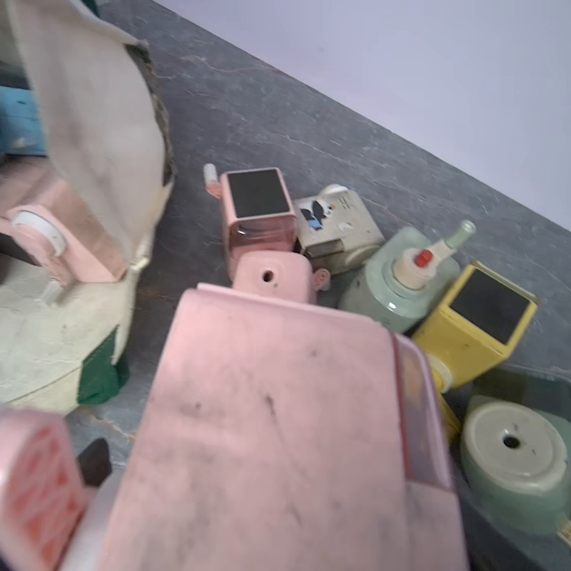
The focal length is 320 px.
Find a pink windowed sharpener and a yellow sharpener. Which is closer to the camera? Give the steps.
Pink windowed sharpener: at (258, 212), depth ≈ 24.7 cm
Yellow sharpener: at (467, 338), depth ≈ 21.2 cm
Comparison: 21.2 < 24.7
Answer: yellow sharpener
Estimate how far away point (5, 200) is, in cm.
25.0
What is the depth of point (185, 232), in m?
0.326
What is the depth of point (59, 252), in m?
0.238
